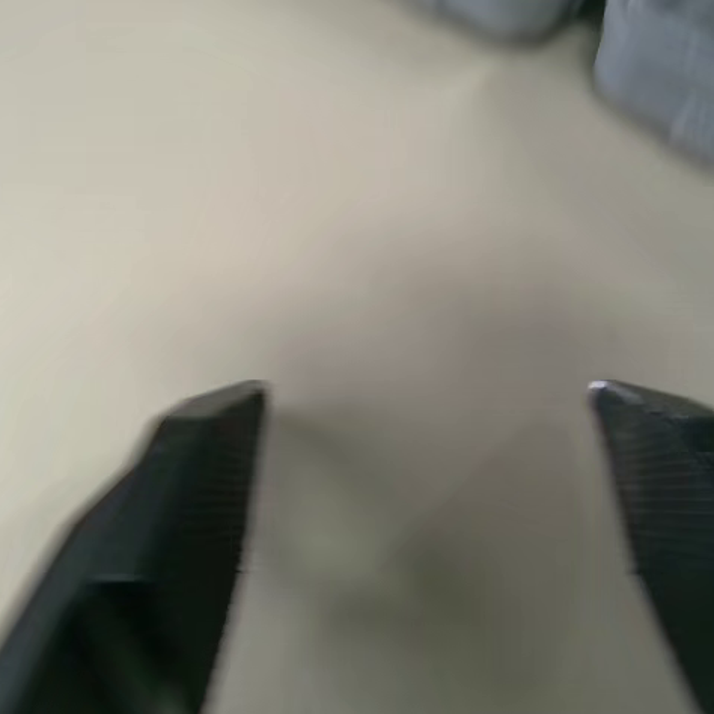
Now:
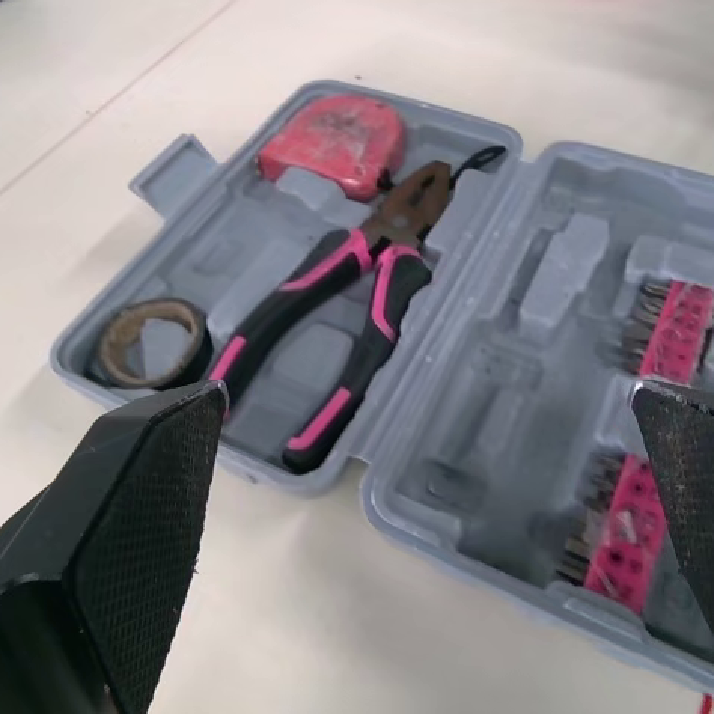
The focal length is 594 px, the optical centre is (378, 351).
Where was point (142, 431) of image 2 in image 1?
on the gripper
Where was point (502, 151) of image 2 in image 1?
out of view
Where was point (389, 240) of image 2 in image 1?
out of view
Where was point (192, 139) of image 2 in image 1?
out of view
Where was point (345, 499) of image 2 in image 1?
[550, 61]
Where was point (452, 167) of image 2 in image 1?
out of view
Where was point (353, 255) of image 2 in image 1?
out of view
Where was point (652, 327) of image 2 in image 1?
out of view
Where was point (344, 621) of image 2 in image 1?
[541, 176]
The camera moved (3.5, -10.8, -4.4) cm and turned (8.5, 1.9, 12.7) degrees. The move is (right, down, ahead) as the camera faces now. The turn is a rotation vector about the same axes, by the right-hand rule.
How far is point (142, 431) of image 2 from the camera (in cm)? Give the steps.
Match in image 1: it moves with the camera, so can't triangulate
Depth by eye ≈ 7.2 cm
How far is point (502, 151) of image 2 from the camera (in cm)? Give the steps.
Match in image 1: out of view, so can't triangulate
Depth by eye ≈ 27.5 cm
